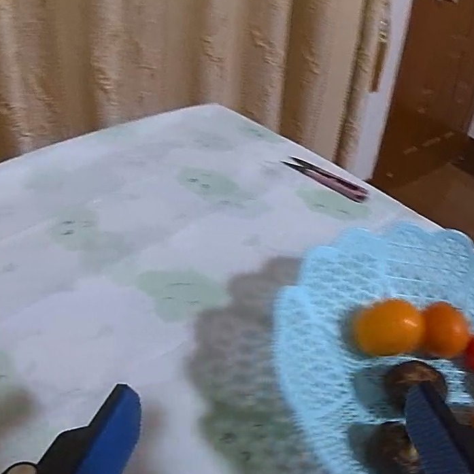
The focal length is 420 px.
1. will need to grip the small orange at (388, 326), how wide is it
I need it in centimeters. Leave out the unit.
4.4
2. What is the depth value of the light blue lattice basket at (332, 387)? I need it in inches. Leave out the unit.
9.4
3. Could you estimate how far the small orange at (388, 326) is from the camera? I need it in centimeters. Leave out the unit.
24.6
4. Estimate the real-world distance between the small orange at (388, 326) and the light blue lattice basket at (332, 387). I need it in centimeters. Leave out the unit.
5.0
